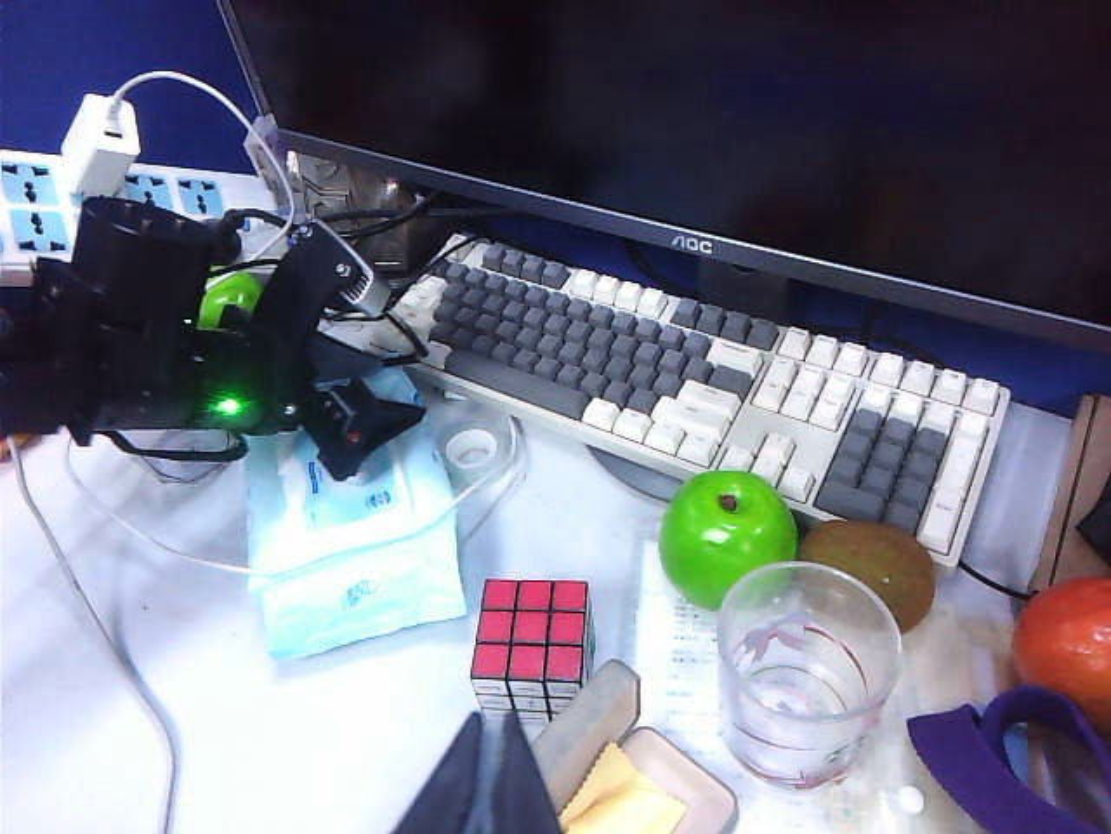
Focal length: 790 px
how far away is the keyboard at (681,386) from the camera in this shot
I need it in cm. 54.3 centimeters.
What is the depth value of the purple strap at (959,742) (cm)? 35.3 centimeters.
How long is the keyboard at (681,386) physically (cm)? 43.0 centimeters.
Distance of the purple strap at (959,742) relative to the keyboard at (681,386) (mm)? 269 millimeters.
